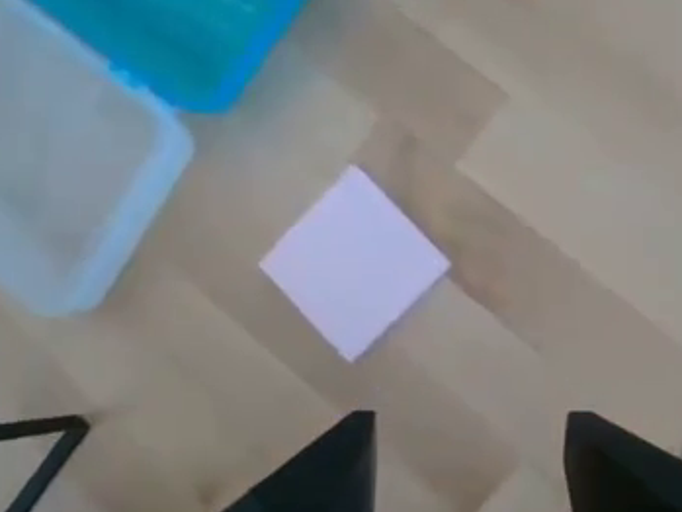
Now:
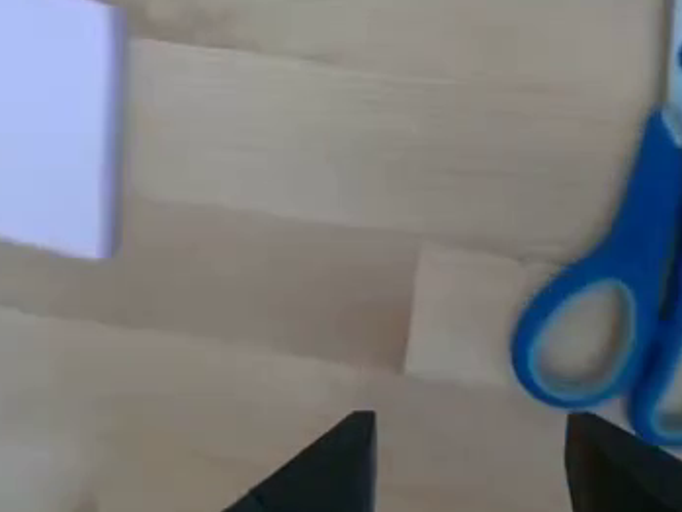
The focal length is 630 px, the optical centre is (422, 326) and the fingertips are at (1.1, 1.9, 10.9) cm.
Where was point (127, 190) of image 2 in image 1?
[389, 339]
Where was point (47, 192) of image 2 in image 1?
[350, 316]
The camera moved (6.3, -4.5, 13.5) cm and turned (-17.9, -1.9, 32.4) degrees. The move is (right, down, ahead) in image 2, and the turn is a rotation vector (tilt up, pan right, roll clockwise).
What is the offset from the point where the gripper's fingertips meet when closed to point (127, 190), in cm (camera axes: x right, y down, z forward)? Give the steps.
Same point in image 1: (389, 339)
Lens distortion: small
Corrected for the turn = (389, 339) rotated by (17.9, 1.9, -32.4) degrees = (365, 159)
Disparity in x = 365 - 127 = 238 px
Pixels from centre = 365 - 422 = -57 px
Depth = (focal length * move right - pixels from centre * move ahead) / disparity = (630 * 6.3 - (-57) * 13.5) / 238 = (3969 - (-769.5)) / 238 = 4738.5 / 238 = 19.9 cm
Right of the camera = (x - centre x) * depth / focal length = (127 - 422) * 19.9 / 630 = -9.3 cm
Down from the camera = (y - centre y) * depth / focal length = (190 - 326) * 19.9 / 630 = -4.3 cm
Offset = (right, down, depth) - fingertips = (-9.3, -4.3, 19.9) - (1.1, 1.9, 10.9) = (-10.4, -6.2, 9.0) cm
Would the fingertips close on that exact spot? no
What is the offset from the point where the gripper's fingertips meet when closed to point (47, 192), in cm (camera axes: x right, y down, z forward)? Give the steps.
Same point in image 1: (350, 316)
Lens distortion: small
Corrected for the turn = (350, 316) rotated by (17.9, 1.9, -32.4) degrees = (318, 160)
Disparity in x = 318 - 47 = 271 px
Pixels from centre = 318 - 422 = -104 px
Depth = (focal length * move right - pixels from centre * move ahead) / disparity = (630 * 6.3 - (-104) * 13.5) / 271 = (3969 - (-1404)) / 271 = 5373 / 271 = 19.8 cm
Right of the camera = (x - centre x) * depth / focal length = (47 - 422) * 19.8 / 630 = -11.8 cm
Down from the camera = (y - centre y) * depth / focal length = (192 - 326) * 19.8 / 630 = -4.2 cm
Offset = (right, down, depth) - fingertips = (-11.8, -4.2, 19.8) - (1.1, 1.9, 10.9) = (-12.9, -6.1, 8.9) cm
Would the fingertips close on that exact spot? no
